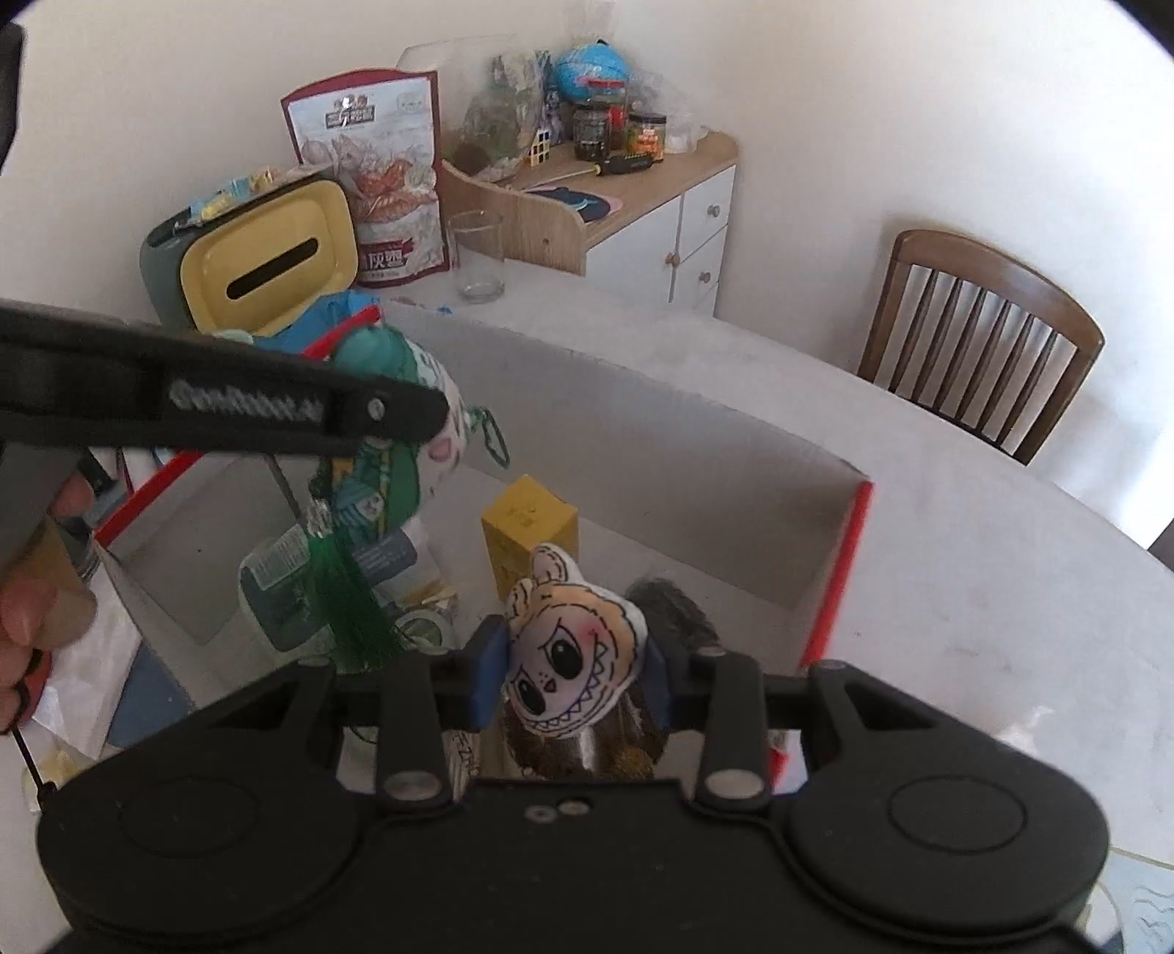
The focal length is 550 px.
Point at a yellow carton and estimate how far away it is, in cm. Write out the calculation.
Position in the image: (527, 514)
Edge pixels: (487, 550), (571, 506)
Apparent span = sqrt((571 - 487)**2 + (550 - 506)**2) = 95 px
Physical span ~ 4.3 cm
Depth = focal length * physical span / apparent span = 550 * 4.3 / 95 = 24.9 cm
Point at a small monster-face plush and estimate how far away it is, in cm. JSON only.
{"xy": [577, 637], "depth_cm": 12.7}
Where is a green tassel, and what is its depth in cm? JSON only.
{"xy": [340, 601], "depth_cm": 19.1}
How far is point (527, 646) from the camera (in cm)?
13.1
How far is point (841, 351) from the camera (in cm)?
103.0
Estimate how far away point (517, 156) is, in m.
0.665
